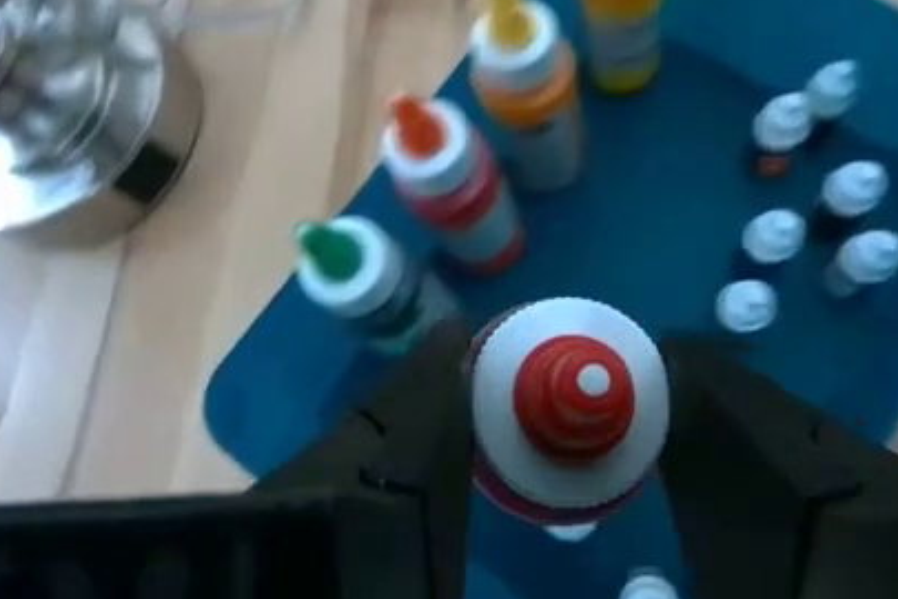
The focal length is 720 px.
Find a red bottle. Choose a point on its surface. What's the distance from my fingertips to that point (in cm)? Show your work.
Where the fingertips would meet: pixel (574, 354), depth ≈ 11.0 cm
Red bottle: pixel (566, 420), depth ≈ 8.6 cm
Ahead = object depth - fingertip depth = 8.6 - 11.0 = -2.4 cm
Right of the fingertips ≈ -0.3 cm
Down from the fingertips ≈ 0.4 cm
Straight-line distance = sqrt(ahead^2 + right^2 + down^2) = sqrt((-2.4)^2 + (-0.3)^2 + 0.4^2) = 2.5 cm
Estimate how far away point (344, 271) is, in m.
0.207
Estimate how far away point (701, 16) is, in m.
0.308
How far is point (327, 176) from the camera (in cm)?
33.9
